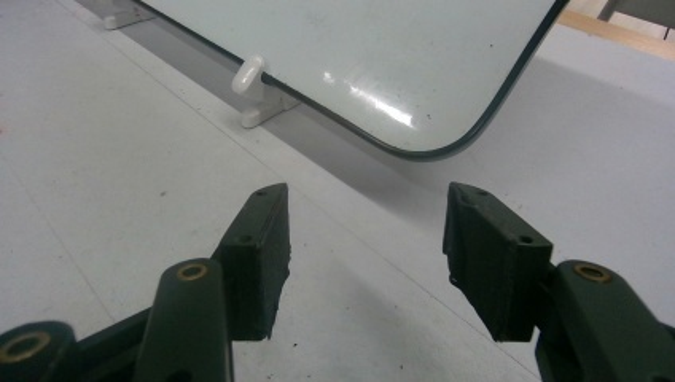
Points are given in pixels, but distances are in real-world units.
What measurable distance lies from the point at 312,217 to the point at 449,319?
0.073m

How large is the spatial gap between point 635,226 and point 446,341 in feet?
0.394

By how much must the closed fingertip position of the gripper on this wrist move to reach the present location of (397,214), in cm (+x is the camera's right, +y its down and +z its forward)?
(2.0, 0.5, 5.6)

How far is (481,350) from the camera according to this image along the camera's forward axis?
129 mm

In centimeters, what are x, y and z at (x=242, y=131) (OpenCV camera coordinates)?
(-5.5, -3.4, 20.1)

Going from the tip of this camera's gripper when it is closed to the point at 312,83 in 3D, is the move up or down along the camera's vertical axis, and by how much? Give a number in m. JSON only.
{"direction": "up", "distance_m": 0.060}

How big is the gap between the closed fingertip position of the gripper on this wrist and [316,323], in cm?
5.2

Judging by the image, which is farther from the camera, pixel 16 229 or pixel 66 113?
pixel 66 113

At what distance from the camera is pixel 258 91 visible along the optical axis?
0.617ft

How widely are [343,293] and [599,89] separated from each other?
242 millimetres

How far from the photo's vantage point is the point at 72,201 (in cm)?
16.4

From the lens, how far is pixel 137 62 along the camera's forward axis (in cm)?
24.2

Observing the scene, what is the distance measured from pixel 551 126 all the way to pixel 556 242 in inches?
3.60

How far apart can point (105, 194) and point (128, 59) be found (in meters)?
0.126

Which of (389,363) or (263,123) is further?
(263,123)

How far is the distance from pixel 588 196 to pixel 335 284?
143 millimetres

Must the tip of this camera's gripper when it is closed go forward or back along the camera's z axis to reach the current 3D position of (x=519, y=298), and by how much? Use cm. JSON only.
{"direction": "back", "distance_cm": 4.1}

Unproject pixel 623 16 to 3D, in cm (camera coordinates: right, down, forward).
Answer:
(116.6, -70.8, 140.2)

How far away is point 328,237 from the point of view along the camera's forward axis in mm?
158

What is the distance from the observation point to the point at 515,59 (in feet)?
0.450

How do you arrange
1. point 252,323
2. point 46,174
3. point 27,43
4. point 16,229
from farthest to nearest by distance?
point 27,43
point 46,174
point 16,229
point 252,323

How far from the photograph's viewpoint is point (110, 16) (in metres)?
0.266

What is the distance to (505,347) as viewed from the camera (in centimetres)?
13.0

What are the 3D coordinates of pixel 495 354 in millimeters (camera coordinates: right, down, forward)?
(59, 61, 128)

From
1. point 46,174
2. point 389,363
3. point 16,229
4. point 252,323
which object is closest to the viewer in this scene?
point 252,323

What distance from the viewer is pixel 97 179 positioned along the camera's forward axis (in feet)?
0.571

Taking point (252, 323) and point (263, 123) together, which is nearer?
point (252, 323)
